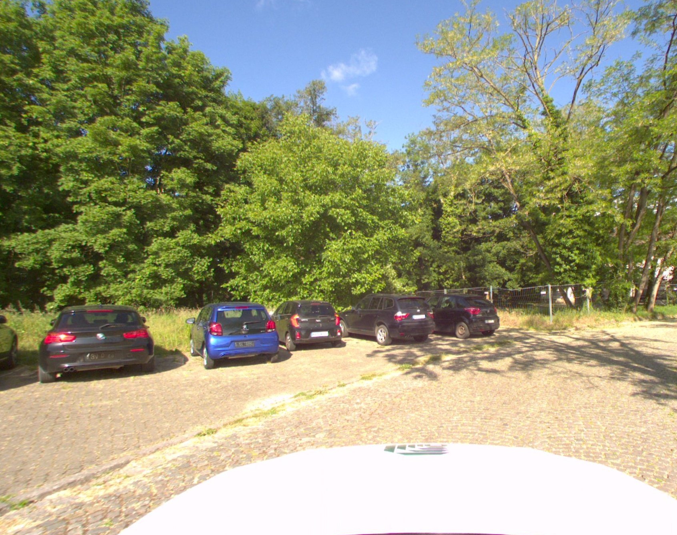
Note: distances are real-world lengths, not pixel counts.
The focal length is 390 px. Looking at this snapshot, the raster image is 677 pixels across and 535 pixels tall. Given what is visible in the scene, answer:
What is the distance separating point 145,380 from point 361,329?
7093 millimetres

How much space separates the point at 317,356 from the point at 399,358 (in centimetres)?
219

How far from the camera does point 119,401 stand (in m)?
6.62

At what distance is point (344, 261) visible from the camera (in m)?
20.1

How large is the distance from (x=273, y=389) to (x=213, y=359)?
2.51m

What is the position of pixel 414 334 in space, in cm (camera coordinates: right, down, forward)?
(249, 211, 1204)

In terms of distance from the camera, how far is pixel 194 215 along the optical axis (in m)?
22.7

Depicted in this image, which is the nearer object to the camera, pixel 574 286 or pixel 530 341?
pixel 530 341

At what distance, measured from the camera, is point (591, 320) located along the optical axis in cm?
1674

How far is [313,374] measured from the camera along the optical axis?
321 inches

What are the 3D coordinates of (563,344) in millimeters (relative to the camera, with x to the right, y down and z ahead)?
(6954, 2316, 10763)

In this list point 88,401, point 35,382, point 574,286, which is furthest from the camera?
point 574,286

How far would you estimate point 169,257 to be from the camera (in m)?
20.2

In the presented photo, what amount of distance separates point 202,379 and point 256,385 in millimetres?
1273

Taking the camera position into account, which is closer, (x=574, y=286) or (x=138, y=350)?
(x=138, y=350)

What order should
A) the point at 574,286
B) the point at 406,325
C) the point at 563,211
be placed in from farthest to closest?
the point at 574,286 > the point at 563,211 > the point at 406,325

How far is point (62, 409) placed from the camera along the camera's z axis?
6.36 metres

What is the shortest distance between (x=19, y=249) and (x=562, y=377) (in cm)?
2397

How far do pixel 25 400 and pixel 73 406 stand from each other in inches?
41.9

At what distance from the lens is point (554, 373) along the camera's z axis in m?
6.78

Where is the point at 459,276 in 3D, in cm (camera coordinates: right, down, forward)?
(1296, 86, 3931)

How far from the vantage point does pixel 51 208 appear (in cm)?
2506

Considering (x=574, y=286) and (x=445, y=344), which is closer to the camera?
(x=445, y=344)
